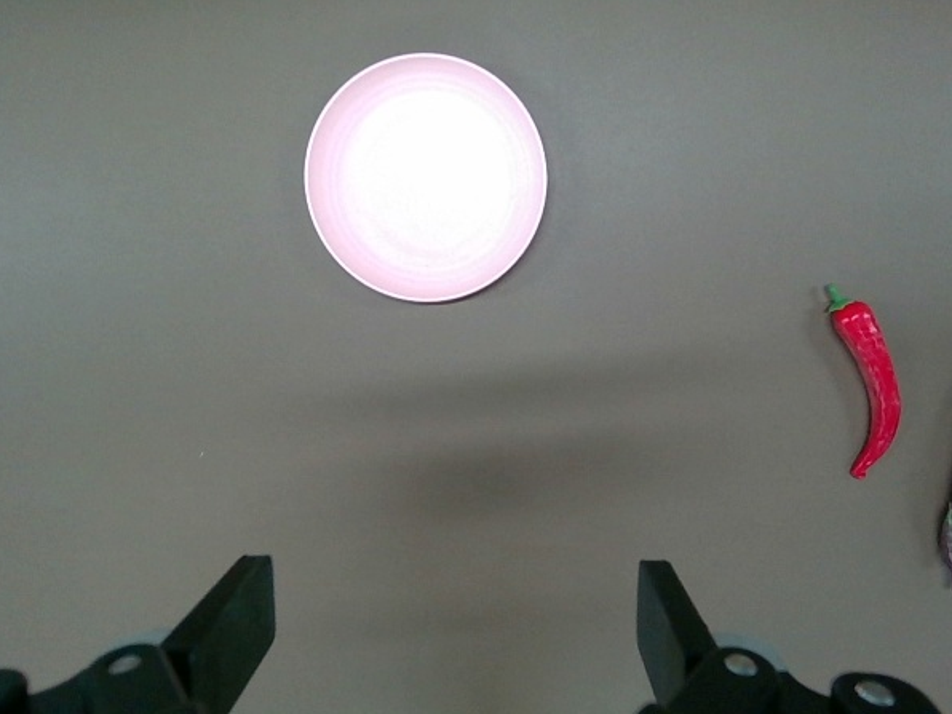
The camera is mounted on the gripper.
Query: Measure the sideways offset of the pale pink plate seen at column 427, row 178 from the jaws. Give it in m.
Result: Left 0.048 meters
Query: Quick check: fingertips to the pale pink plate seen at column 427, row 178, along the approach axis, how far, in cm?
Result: 36.7 centimeters
